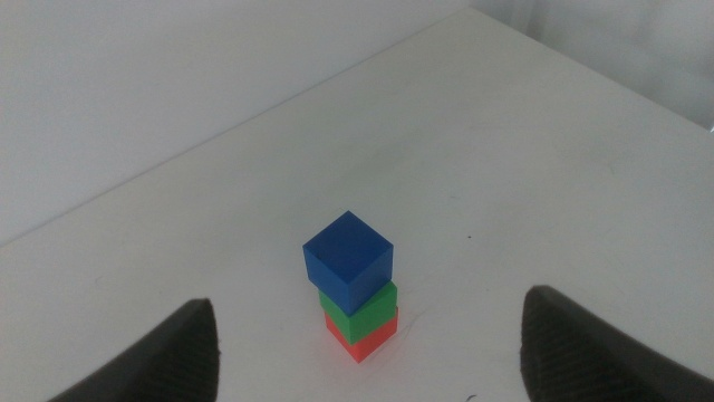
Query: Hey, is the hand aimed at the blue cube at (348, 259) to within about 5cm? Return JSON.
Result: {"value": false}
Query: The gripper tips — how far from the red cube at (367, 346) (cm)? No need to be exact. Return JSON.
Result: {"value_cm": 36}
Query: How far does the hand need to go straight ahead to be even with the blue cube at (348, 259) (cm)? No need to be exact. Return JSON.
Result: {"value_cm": 23}
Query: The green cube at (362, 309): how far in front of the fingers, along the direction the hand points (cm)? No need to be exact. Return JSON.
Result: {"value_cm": 24}
